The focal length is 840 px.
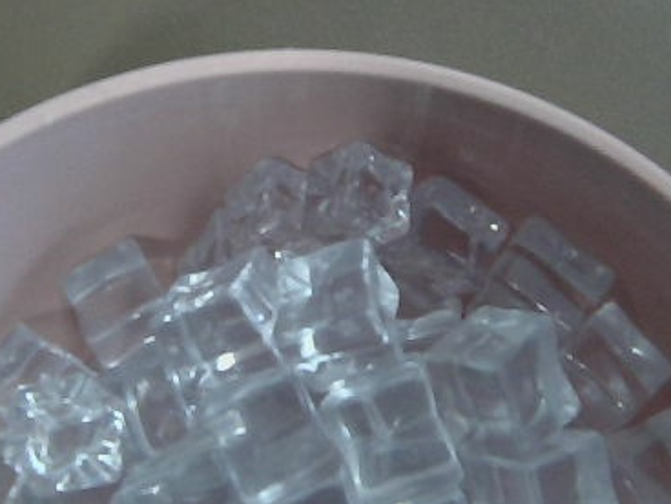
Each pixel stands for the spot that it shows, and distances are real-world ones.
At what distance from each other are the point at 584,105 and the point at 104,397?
14.7cm

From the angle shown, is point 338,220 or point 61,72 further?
point 61,72

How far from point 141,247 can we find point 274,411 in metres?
0.05

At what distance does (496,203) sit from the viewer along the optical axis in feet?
0.60

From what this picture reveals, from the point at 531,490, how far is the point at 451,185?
67 mm

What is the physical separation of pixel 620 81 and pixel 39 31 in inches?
6.35

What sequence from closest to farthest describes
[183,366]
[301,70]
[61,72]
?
[301,70], [183,366], [61,72]

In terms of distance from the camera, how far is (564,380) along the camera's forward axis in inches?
7.05

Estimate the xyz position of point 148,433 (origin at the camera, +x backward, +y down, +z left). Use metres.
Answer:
(-0.181, 0.038, 0.040)

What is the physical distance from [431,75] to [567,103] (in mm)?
109

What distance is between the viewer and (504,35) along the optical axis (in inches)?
9.06

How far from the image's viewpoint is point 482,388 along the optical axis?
0.18 metres

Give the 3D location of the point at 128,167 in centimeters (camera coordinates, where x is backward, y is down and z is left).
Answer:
(-16.6, -1.7, 4.1)

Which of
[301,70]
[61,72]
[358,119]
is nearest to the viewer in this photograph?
[301,70]

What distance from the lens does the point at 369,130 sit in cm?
16.7

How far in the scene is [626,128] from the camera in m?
0.23

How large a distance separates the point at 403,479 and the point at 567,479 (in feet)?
0.11

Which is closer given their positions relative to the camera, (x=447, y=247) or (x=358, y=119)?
(x=358, y=119)

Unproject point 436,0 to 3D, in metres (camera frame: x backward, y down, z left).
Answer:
(-0.229, -0.069, -0.028)

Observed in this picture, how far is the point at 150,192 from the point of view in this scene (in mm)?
184

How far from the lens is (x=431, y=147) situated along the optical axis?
169 mm

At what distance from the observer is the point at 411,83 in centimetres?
13.6

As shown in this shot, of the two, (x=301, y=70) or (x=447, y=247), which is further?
(x=447, y=247)
